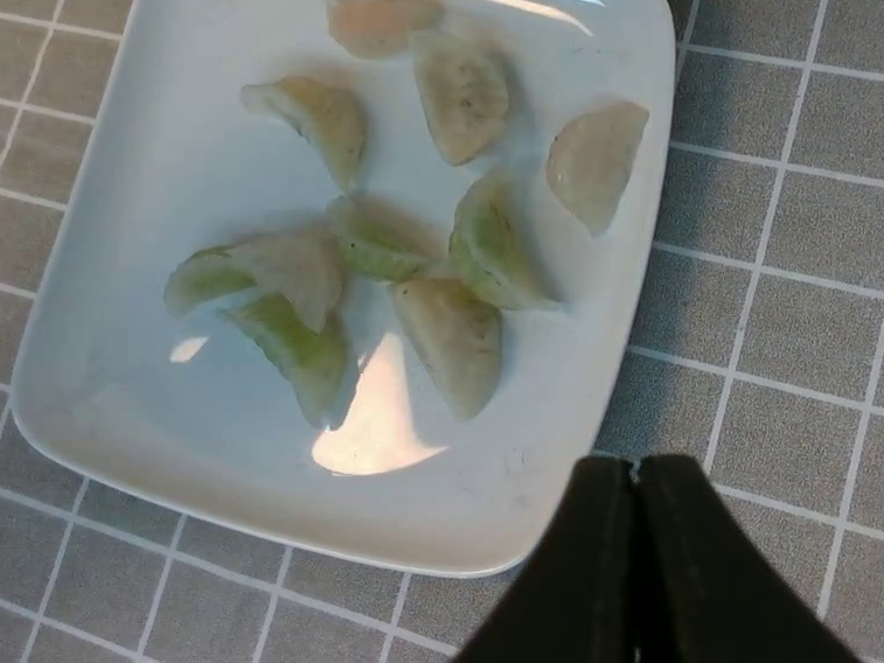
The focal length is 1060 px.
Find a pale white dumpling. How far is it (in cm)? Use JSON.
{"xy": [594, 147], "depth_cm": 36.7}
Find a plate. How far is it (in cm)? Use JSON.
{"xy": [153, 402], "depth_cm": 40.8}
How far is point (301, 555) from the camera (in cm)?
38.7
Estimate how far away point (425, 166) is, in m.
0.394
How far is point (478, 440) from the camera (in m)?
0.367
